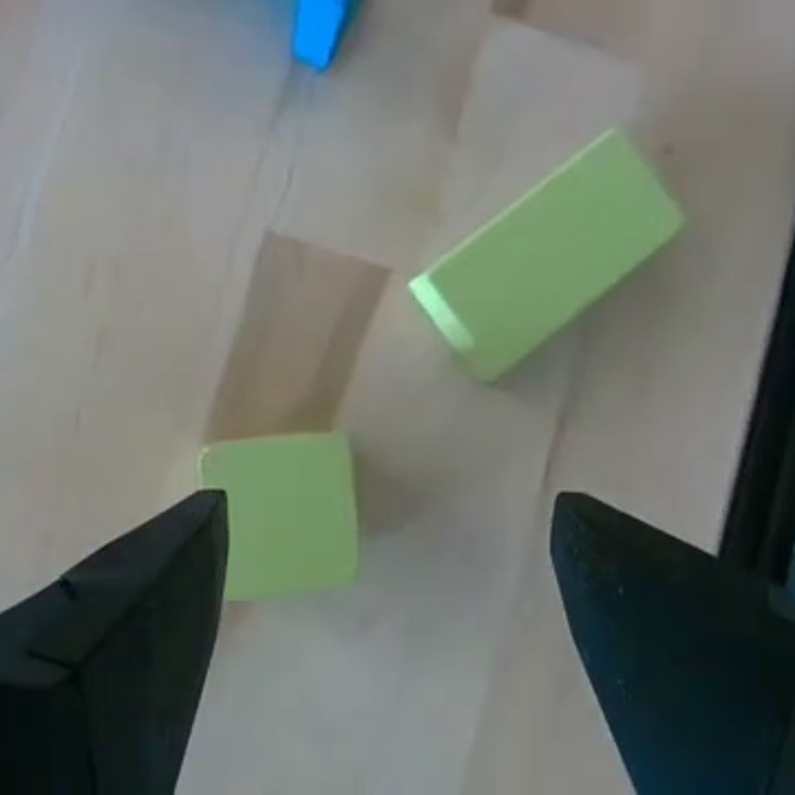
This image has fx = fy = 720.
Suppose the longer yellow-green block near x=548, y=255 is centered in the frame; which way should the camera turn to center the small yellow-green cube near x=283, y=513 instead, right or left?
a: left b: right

a: left

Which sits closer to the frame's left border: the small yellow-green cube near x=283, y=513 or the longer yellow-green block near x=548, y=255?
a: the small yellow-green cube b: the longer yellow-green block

a: the small yellow-green cube

